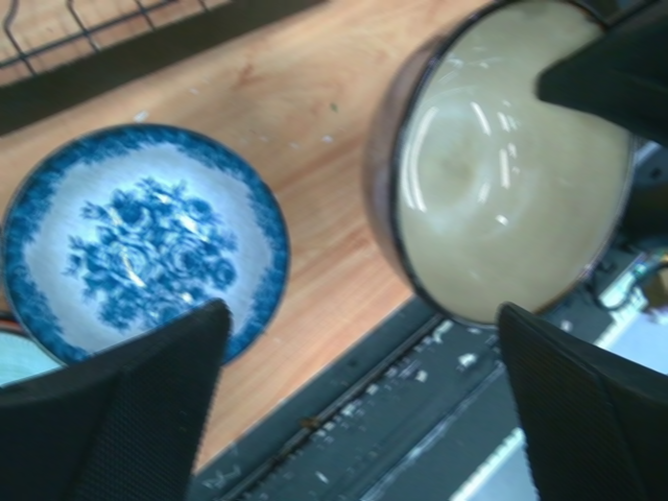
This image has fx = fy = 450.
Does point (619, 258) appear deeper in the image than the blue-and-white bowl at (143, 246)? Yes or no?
Yes.

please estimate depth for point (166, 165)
~23.3 centimetres.

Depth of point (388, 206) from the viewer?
~15.1 centimetres.

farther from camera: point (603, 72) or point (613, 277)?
Point (613, 277).

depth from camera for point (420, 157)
~21.2 centimetres.

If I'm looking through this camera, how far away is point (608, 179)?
~20.2 centimetres.

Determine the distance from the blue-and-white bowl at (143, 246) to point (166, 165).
~4.7 centimetres.

